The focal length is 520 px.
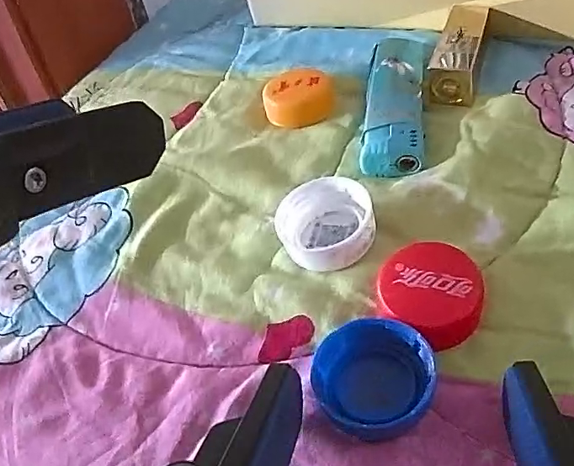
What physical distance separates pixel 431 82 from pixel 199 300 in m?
0.124

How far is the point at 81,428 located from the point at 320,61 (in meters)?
0.187

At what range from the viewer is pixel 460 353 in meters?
0.129

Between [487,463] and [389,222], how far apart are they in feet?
0.266

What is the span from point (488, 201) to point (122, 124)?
11.4 cm

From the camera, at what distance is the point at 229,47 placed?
0.274m

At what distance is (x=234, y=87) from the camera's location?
24.0 centimetres

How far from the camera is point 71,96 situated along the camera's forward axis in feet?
0.927

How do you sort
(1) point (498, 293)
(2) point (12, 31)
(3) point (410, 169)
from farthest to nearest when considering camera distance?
(2) point (12, 31)
(3) point (410, 169)
(1) point (498, 293)

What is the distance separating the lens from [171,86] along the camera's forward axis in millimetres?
257

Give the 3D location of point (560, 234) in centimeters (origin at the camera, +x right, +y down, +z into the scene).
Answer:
(8.4, 0.0, 14.4)

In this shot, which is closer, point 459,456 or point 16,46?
point 459,456

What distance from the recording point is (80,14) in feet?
0.975

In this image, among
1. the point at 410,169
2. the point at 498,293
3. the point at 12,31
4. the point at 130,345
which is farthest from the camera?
the point at 12,31

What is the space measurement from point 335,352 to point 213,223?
0.251ft

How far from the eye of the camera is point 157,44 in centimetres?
30.1

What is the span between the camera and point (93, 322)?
0.168 m

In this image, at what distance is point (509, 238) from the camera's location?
0.148m

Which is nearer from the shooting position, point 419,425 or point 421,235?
point 419,425

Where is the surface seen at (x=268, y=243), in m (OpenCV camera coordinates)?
(-0.006, 0.004, 0.173)

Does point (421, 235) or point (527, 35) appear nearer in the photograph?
point (421, 235)

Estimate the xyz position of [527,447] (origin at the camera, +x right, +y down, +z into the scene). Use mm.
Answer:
(46, 43, 88)
